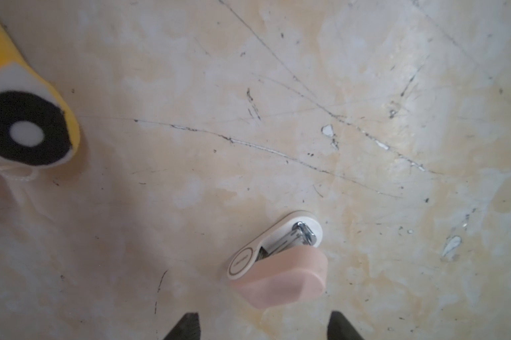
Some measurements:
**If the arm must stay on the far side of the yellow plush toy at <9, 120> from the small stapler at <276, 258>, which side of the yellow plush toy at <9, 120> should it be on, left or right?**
left

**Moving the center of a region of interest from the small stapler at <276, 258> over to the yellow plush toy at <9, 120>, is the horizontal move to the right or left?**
left

